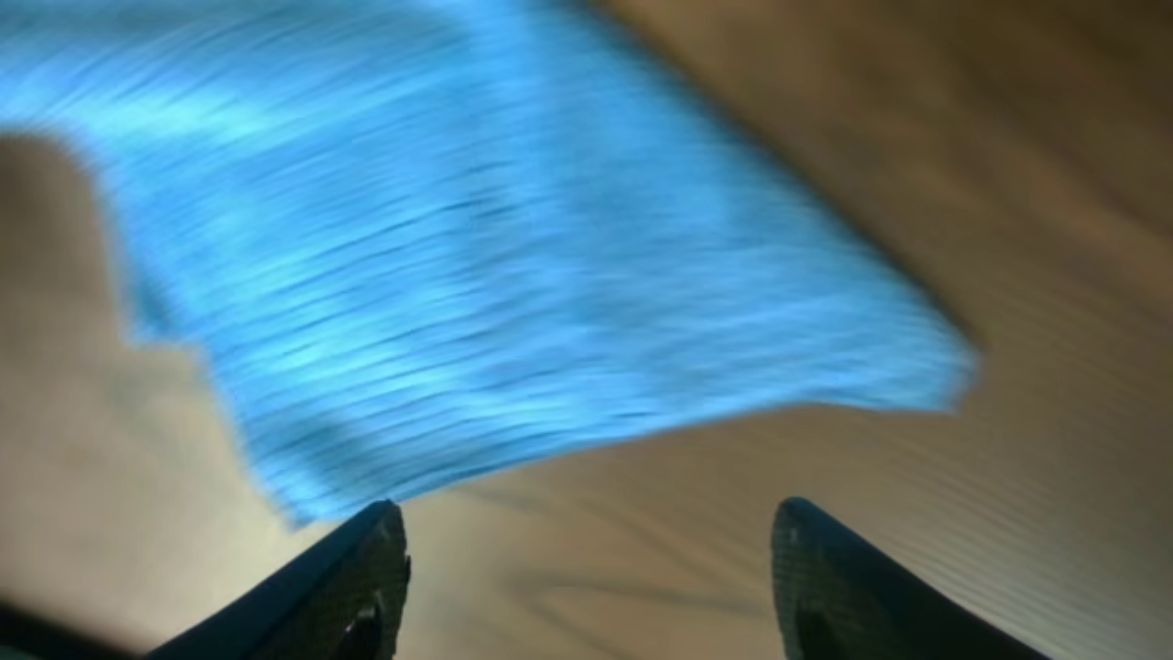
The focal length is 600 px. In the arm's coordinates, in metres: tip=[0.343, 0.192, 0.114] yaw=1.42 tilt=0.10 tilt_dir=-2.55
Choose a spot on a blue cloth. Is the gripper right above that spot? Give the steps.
Blue cloth: at (490, 268)
Spot straight below the gripper: (605, 305)
Offset right in the picture ≈ -0.040 m
Offset up in the picture ≈ 0.012 m
Picture right, in the arm's axes = (cos(yaw), sin(yaw)) = (cos(1.42), sin(1.42)) = (0.150, 0.989)
Picture up, in the arm's axes = (-sin(yaw), cos(yaw)) = (-0.989, 0.150)
Move = offset right · picture right + offset up · picture up = -0.040 · (0.150, 0.989) + 0.012 · (-0.989, 0.150) = (-0.018, -0.038) m
Target = tip + move = (0.343, 0.192) + (-0.018, -0.038) = (0.325, 0.154) m
Length of the move = √((-0.018)² + (-0.038)²) = 0.042 m
Lined up (within 0.02 m)? 0.042 ≥ 0.02, so no
